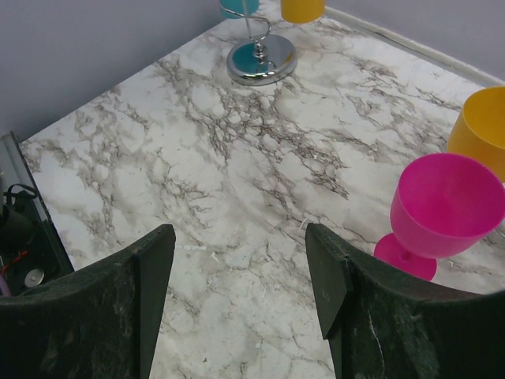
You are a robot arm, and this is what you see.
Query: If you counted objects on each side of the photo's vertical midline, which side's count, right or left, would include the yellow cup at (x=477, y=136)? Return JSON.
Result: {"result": "right"}
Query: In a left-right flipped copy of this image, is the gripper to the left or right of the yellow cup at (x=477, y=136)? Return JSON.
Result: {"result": "right"}
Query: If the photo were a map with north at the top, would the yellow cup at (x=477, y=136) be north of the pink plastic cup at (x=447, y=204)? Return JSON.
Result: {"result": "yes"}
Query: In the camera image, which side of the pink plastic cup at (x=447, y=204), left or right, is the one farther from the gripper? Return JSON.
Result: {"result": "right"}
